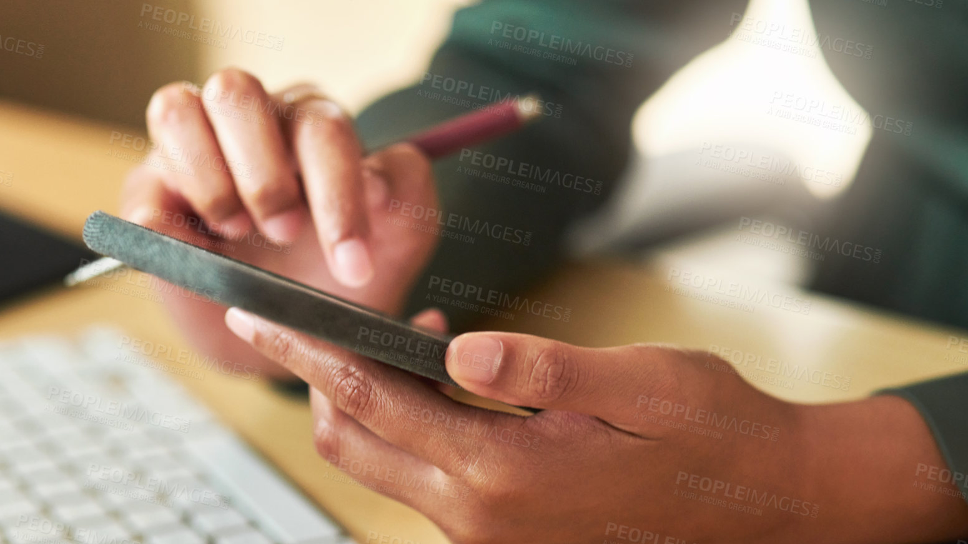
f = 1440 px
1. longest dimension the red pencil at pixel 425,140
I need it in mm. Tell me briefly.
About 186 mm, I think.
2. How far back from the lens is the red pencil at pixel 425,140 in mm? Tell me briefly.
541 mm or so.
